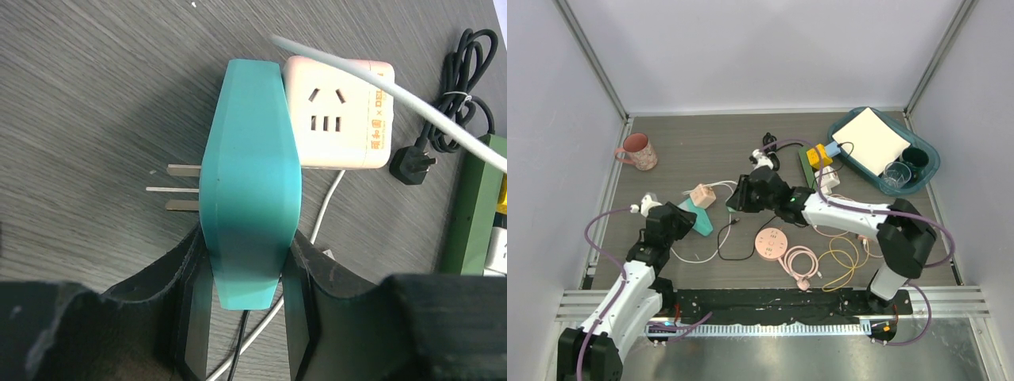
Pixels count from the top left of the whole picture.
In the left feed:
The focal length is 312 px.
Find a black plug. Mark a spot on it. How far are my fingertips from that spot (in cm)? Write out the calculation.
Where the fingertips would meet: pixel (247, 230), depth: about 14.9 cm
Black plug: pixel (413, 163), depth: about 32.3 cm
Forward = object depth - fingertip depth = 32.3 - 14.9 = 17.4 cm
Right of the fingertips: about 16.9 cm
Down from the fingertips: about -4.9 cm
Distance = sqrt(forward^2 + right^2 + down^2) = sqrt(17.4^2 + 16.9^2 + (-4.9)^2) = 24.7 cm
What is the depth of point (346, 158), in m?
0.16
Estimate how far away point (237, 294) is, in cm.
14.0
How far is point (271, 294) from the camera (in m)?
0.14
